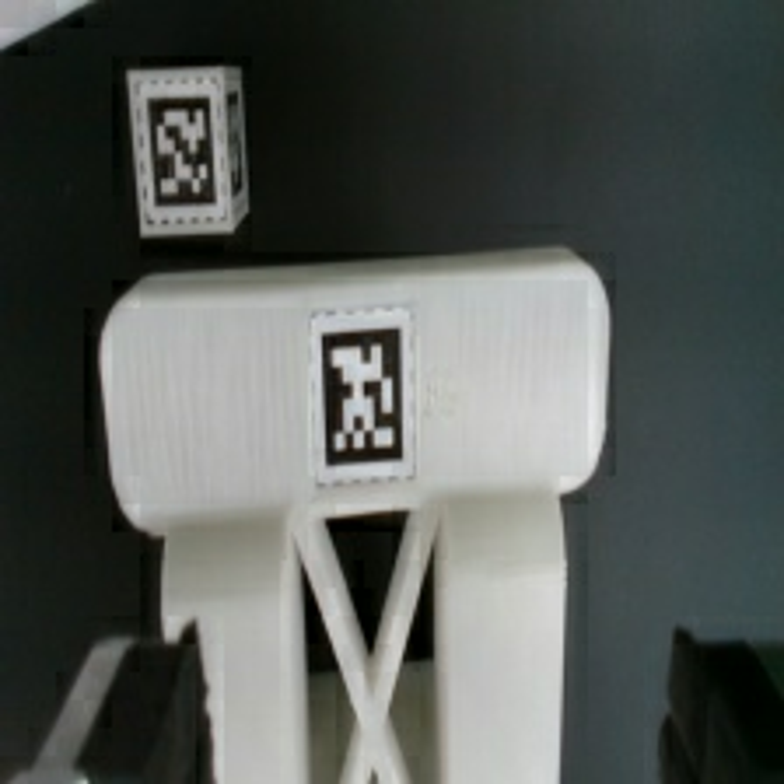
check: width of the black-and-white square tag near (362,362) < 12 millimetres? Write 1 for yes and 0 for no.

0

Which is more close to camera, the black-and-white square tag near (362,362) or the small tagged block near (187,124)?

the black-and-white square tag

